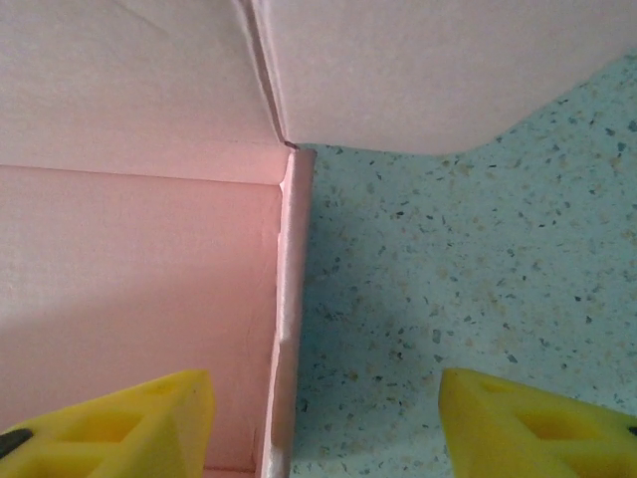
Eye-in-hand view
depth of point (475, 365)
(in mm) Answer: Close to 137 mm.
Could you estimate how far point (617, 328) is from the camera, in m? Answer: Looks like 0.139 m.
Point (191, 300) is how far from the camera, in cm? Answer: Around 13.4 cm.
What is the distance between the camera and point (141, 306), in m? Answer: Approximately 0.134 m.
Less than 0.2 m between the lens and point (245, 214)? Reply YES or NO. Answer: YES
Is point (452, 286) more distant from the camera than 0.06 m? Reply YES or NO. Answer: YES
